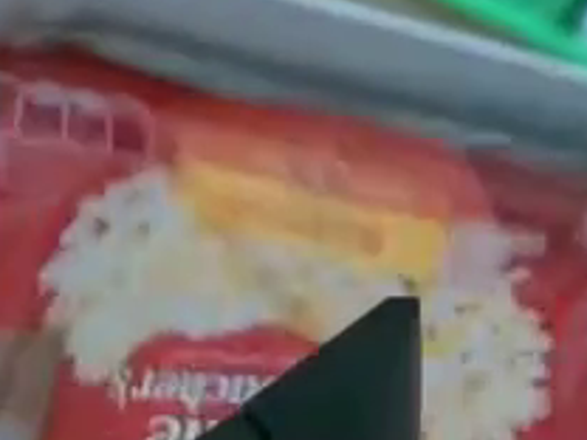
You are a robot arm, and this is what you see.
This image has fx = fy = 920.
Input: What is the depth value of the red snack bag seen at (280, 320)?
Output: Roughly 21.8 cm
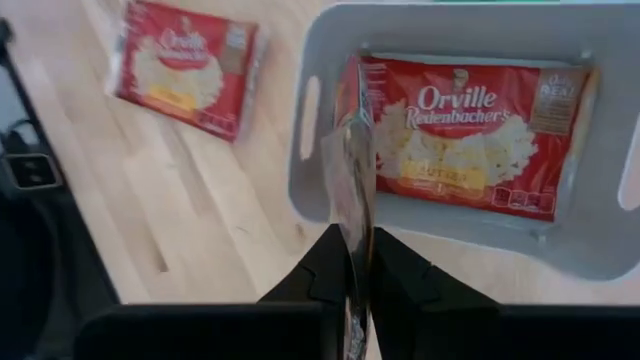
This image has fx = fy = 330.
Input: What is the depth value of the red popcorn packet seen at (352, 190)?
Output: Roughly 8.3 cm
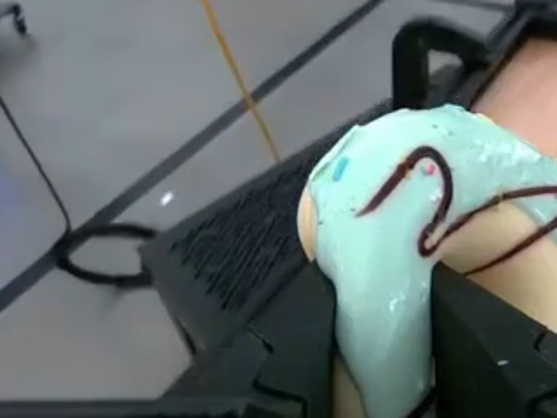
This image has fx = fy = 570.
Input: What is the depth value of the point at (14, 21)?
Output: Roughly 269.6 cm
